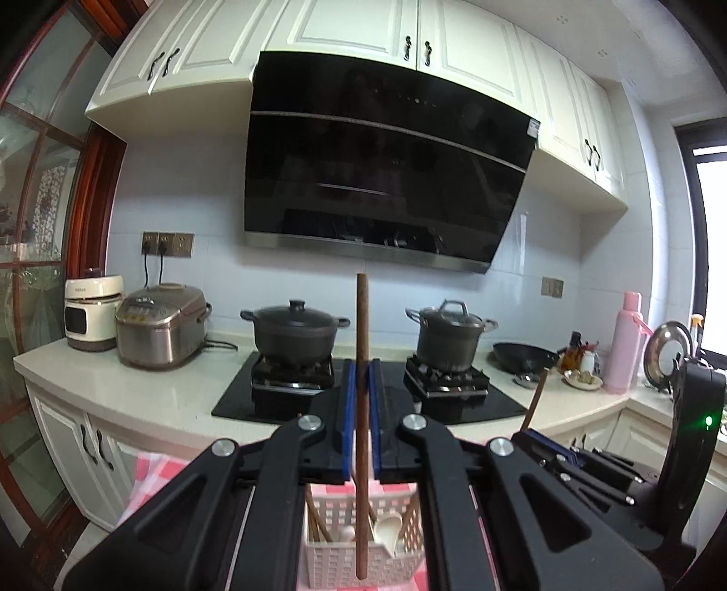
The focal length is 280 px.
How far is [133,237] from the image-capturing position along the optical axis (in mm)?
874

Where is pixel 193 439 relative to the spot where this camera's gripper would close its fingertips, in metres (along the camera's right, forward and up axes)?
(-0.324, 0.289, -0.234)

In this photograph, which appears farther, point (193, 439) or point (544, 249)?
point (544, 249)

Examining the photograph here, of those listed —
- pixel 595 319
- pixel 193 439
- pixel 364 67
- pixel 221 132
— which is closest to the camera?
pixel 193 439

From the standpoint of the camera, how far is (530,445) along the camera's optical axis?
0.510 ft

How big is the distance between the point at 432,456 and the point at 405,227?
89.3cm

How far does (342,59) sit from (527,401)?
1127mm

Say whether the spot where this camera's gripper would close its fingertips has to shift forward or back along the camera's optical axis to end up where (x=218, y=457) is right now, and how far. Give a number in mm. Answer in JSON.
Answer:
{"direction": "back", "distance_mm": 71}

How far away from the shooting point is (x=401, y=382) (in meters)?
0.83

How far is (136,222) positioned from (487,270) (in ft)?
4.83

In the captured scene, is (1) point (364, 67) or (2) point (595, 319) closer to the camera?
(1) point (364, 67)

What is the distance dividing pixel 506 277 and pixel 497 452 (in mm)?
1271

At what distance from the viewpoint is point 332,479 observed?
0.06 metres

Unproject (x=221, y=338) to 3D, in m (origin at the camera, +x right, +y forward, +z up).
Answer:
(-0.534, 0.960, -0.149)

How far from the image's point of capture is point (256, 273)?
0.99 metres

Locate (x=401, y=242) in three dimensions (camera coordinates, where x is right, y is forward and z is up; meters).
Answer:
(0.133, 0.933, 0.193)

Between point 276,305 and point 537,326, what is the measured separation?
4.029 ft

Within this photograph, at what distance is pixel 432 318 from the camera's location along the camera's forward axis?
77.9cm

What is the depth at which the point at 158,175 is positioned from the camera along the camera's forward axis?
2.823 feet

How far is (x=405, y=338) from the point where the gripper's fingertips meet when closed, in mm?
1002

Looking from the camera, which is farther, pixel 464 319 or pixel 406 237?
pixel 406 237

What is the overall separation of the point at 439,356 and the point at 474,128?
0.70 meters

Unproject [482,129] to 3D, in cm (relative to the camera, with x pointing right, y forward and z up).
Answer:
(37.5, 70.2, 53.0)

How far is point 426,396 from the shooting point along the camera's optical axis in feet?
2.41

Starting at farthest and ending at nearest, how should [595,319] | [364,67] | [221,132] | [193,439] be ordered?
[595,319] → [221,132] → [364,67] → [193,439]

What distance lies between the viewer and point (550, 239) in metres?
1.19

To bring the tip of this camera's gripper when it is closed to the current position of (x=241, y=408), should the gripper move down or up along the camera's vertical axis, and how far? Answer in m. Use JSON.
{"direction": "down", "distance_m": 0.203}
